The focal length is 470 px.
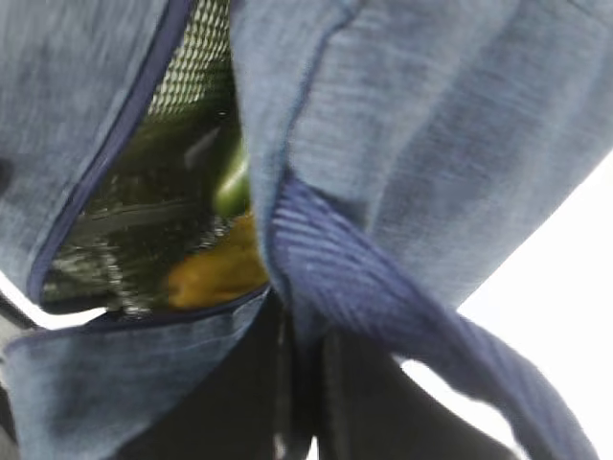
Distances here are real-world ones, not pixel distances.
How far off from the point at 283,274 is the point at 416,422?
4.4 cm

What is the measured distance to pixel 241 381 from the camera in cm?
7.4

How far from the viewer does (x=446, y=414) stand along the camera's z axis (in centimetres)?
6.6

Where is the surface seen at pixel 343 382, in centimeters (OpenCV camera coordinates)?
(0.5, 2.7, 7.4)

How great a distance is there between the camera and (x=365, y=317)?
0.095m

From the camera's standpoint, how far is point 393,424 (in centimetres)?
6.3

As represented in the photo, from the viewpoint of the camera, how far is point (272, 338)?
0.287ft

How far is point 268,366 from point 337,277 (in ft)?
0.084

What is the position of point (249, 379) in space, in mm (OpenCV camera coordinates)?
(-9, 27, 75)

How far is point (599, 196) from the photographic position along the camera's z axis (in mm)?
219

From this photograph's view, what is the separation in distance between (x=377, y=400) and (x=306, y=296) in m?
0.032

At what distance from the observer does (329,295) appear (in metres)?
0.097

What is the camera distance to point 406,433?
0.060 m

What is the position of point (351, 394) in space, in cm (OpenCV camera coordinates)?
(0.7, 2.7, 7.1)

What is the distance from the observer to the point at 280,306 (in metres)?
0.100
